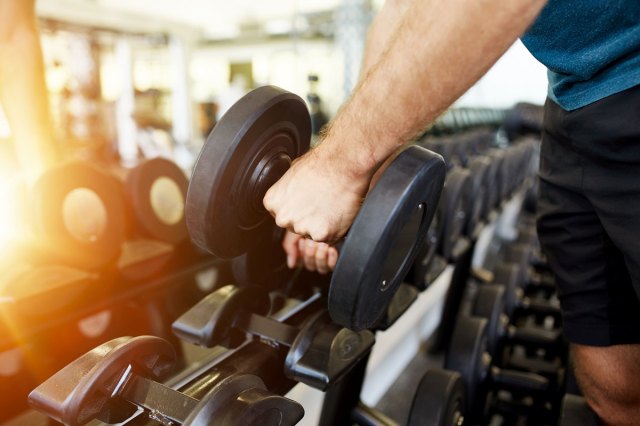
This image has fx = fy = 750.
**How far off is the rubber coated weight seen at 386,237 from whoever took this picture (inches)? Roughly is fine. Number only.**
26

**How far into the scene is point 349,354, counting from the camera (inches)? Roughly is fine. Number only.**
33

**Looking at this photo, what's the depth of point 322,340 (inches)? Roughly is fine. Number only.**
33

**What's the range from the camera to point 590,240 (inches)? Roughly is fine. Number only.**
35

